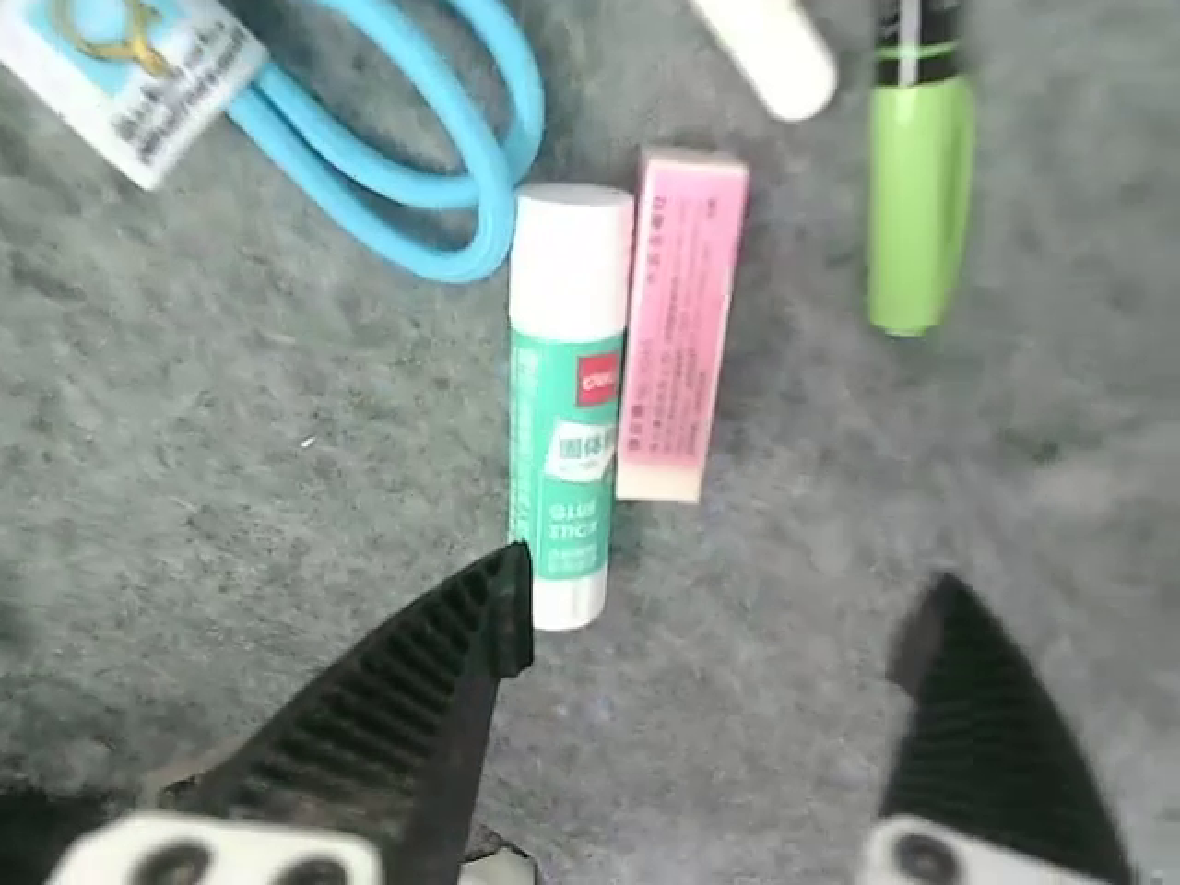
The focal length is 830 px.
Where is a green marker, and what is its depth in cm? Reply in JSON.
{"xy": [920, 205], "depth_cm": 13.4}
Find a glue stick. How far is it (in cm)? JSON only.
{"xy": [566, 395], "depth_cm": 14.1}
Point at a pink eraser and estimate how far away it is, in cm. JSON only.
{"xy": [681, 323], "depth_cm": 13.9}
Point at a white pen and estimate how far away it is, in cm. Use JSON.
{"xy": [773, 45], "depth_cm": 12.6}
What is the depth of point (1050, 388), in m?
0.155
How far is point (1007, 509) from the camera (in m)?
0.167
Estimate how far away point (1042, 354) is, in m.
0.153
